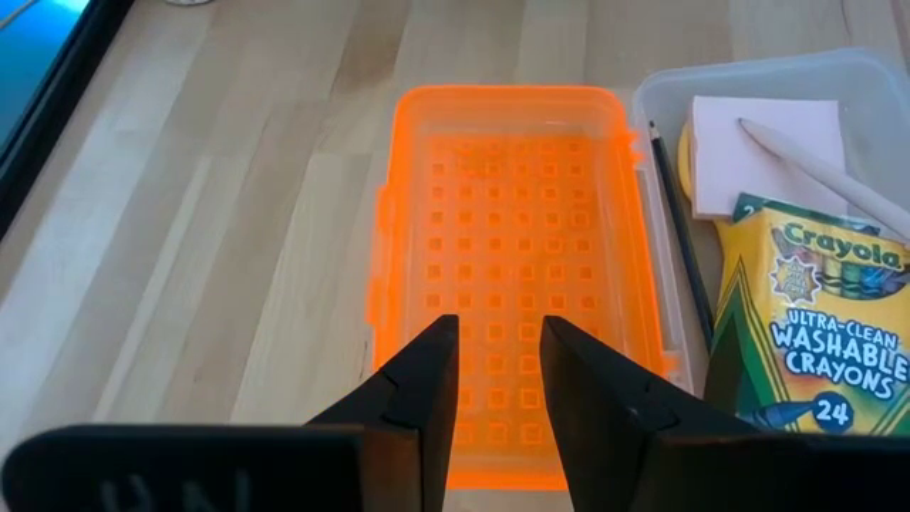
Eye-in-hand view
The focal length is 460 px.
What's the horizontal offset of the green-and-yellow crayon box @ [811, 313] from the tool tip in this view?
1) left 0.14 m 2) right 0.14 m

2

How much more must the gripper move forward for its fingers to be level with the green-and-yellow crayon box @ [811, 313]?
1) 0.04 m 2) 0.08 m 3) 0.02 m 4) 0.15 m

2

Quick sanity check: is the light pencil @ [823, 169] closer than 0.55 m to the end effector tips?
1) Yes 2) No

1

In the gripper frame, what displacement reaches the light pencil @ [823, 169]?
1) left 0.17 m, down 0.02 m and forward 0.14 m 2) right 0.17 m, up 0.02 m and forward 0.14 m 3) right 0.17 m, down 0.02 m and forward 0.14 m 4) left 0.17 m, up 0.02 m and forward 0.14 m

2

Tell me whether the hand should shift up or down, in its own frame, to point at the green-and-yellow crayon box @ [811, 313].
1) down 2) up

1

